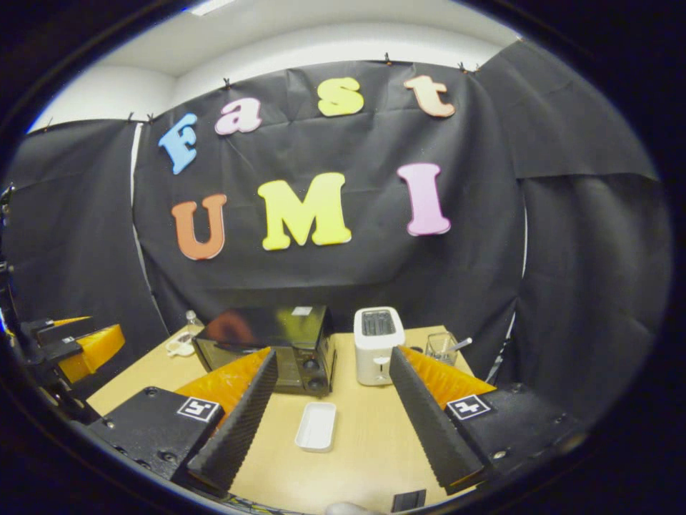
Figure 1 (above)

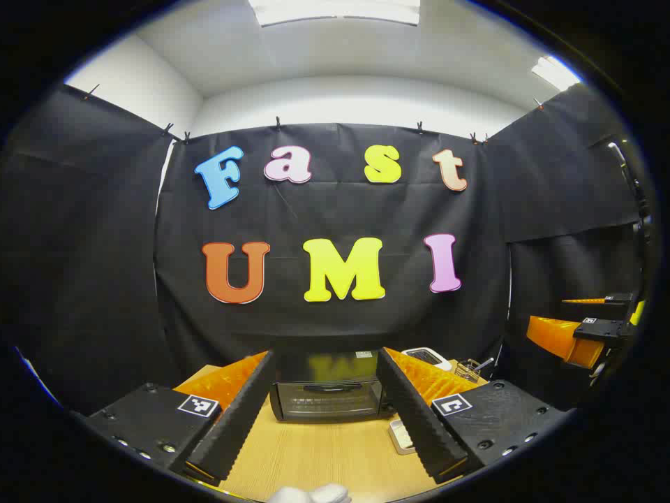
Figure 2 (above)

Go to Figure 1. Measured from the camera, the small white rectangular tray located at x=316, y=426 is 0.375 meters away.
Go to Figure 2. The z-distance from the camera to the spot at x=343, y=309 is 0.930 meters.
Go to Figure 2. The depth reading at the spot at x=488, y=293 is 0.954 meters.
